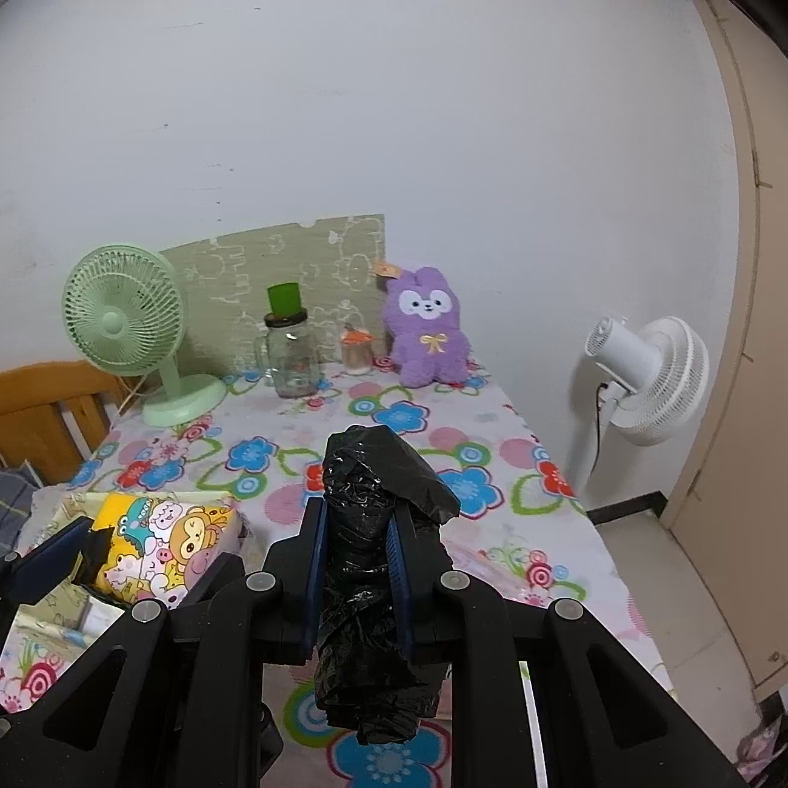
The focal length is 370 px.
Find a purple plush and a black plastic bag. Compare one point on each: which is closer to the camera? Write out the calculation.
Purple plush: at (419, 313), depth ≈ 60.4 cm
Black plastic bag: at (369, 690), depth ≈ 9.2 cm
Comparison: 9.2 < 60.4
Answer: black plastic bag
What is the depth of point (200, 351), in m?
0.73
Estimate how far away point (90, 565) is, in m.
0.12
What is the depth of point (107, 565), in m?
0.12
